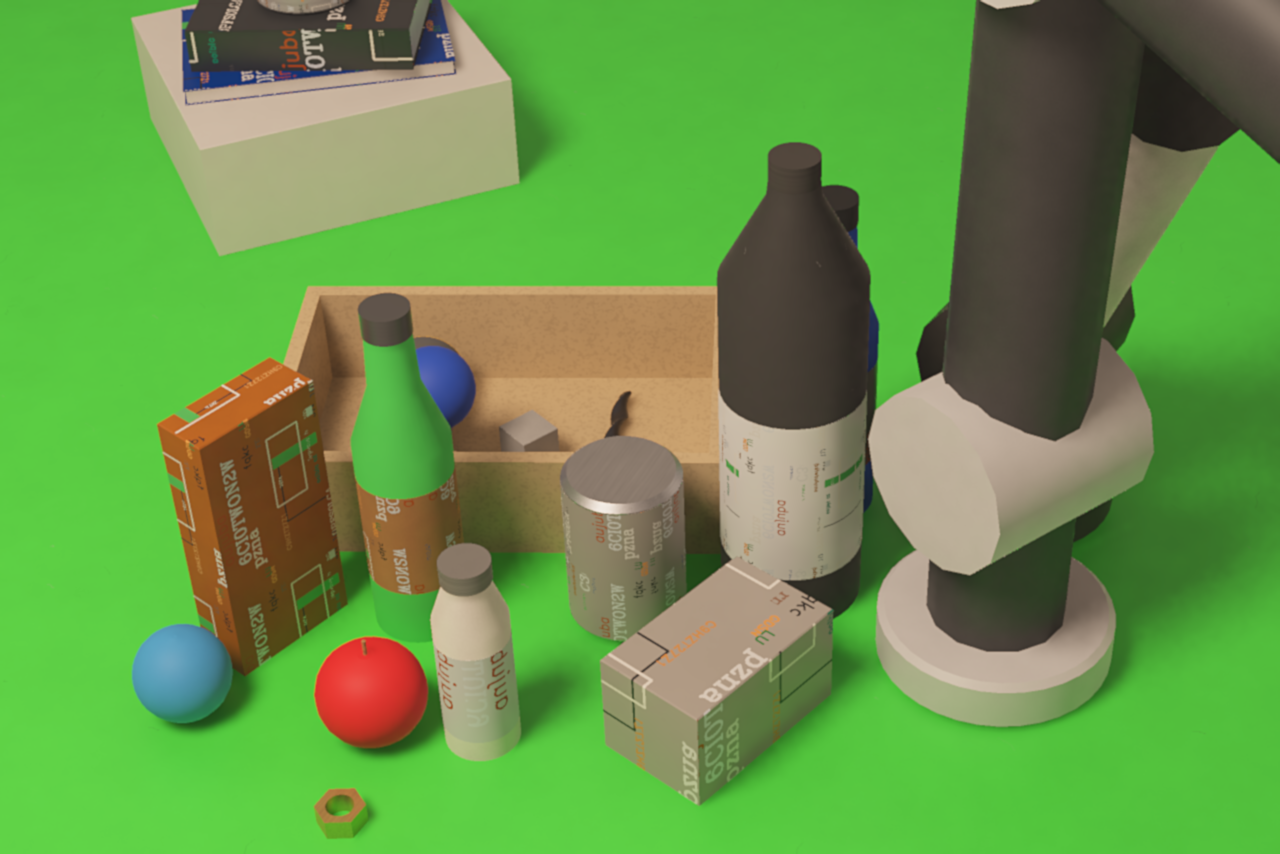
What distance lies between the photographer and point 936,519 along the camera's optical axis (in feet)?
3.931

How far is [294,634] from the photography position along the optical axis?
1.332 metres

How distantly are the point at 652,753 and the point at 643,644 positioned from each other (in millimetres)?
62

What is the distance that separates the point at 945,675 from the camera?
48.98 inches

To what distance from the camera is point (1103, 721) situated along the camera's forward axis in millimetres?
1256

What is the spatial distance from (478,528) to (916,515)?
1.027ft

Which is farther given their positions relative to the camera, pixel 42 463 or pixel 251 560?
pixel 42 463

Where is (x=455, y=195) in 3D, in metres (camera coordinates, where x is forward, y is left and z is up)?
(1.751, 0.151, 0.189)

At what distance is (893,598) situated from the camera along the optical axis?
4.253 feet

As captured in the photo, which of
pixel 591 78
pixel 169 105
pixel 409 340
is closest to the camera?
pixel 409 340

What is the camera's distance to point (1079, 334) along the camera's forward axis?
44.24 inches

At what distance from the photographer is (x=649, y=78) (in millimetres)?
1907

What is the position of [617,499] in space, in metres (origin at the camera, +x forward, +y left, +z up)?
(1.262, 0.013, -0.043)

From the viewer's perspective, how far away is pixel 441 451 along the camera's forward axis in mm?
1258

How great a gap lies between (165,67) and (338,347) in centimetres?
35.7

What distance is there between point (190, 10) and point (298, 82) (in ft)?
0.539
